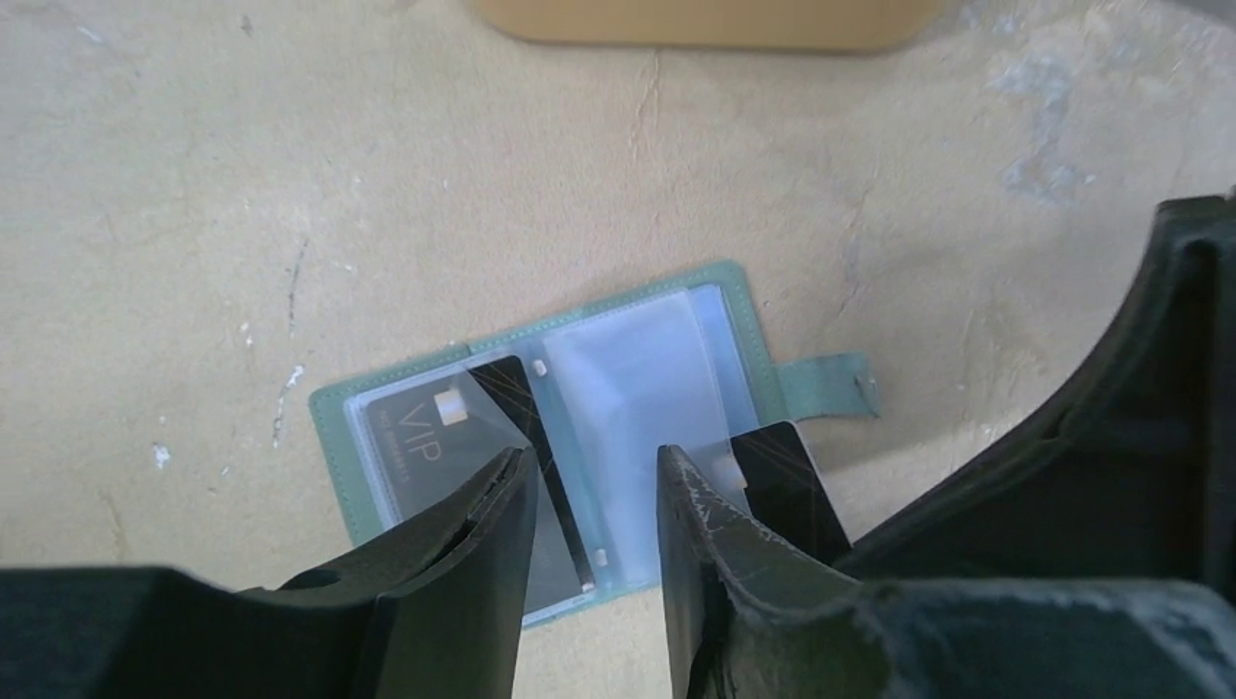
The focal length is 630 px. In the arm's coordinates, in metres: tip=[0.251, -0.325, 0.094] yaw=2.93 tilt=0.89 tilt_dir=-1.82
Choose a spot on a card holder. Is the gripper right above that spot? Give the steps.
Card holder: pixel (583, 423)
Going straight down, the gripper lands at: (593, 439)
Error right in the image ≈ -0.003 m
Error up in the image ≈ 0.006 m
Image right, in the arm's axes = (cos(yaw), sin(yaw)) = (cos(2.93), sin(2.93)) = (-0.978, 0.210)
Image up, in the arm's axes = (-sin(yaw), cos(yaw)) = (-0.210, -0.978)
Move = error right * image right + error up * image up = -0.003 * (-0.978, 0.210) + 0.006 * (-0.210, -0.978) = (0.002, -0.006) m
Goal = tip + move = (0.251, -0.325) + (0.002, -0.006) = (0.253, -0.331) m
Length of the move = sqrt(0.002^2 + (-0.006)^2) = 0.006 m
Lined up (within 0.02 m)? 0.006 < 0.02, so yes
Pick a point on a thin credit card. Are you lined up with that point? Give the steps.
Thin credit card: pixel (784, 472)
Going straight down, the gripper lands at: (593, 439)
Error right in the image ≈ 0.055 m
Error up in the image ≈ -0.007 m
Image right, in the arm's axes = (cos(yaw), sin(yaw)) = (cos(2.93), sin(2.93)) = (-0.978, 0.210)
Image up, in the arm's axes = (-sin(yaw), cos(yaw)) = (-0.210, -0.978)
Move = error right * image right + error up * image up = 0.055 * (-0.978, 0.210) + (-0.007) * (-0.210, -0.978) = (-0.052, 0.018) m
Goal = tip + move = (0.251, -0.325) + (-0.052, 0.018) = (0.199, -0.307) m
Length of the move = sqrt((-0.052)^2 + 0.018^2) = 0.055 m
Lined up (within 0.02 m)? 0.055 >= 0.02, so no
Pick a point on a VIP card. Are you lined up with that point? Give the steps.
VIP card: pixel (439, 439)
Going straight down, the gripper lands at: (593, 439)
Error right in the image ≈ -0.055 m
Error up in the image ≈ -0.001 m
Image right, in the arm's axes = (cos(yaw), sin(yaw)) = (cos(2.93), sin(2.93)) = (-0.978, 0.210)
Image up, in the arm's axes = (-sin(yaw), cos(yaw)) = (-0.210, -0.978)
Move = error right * image right + error up * image up = -0.055 * (-0.978, 0.210) + (-0.001) * (-0.210, -0.978) = (0.054, -0.011) m
Goal = tip + move = (0.251, -0.325) + (0.054, -0.011) = (0.305, -0.336) m
Length of the move = sqrt(0.054^2 + (-0.011)^2) = 0.055 m
Lined up (within 0.02 m)? 0.055 >= 0.02, so no
